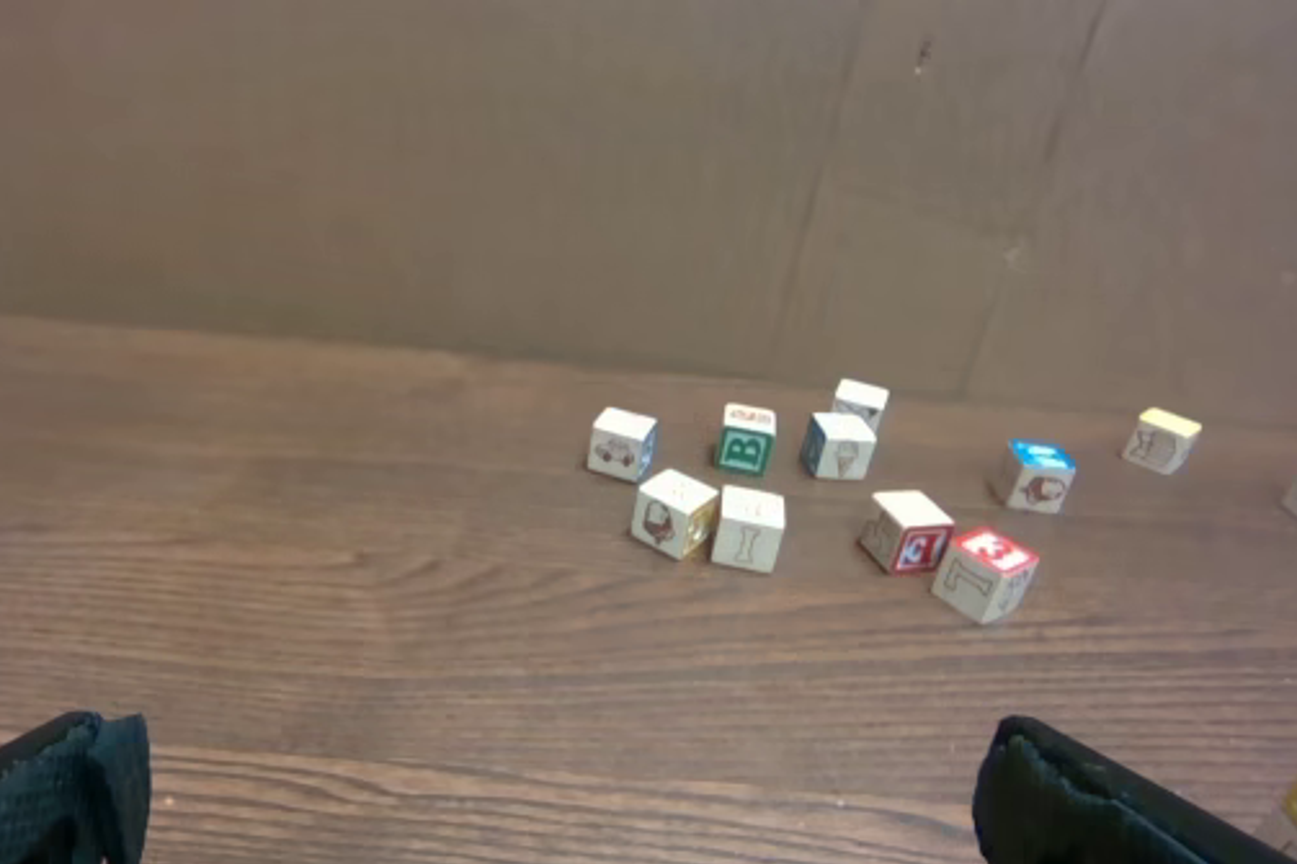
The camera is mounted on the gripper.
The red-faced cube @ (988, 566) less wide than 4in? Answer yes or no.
Yes
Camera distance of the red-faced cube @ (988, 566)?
The depth is 15.2in.
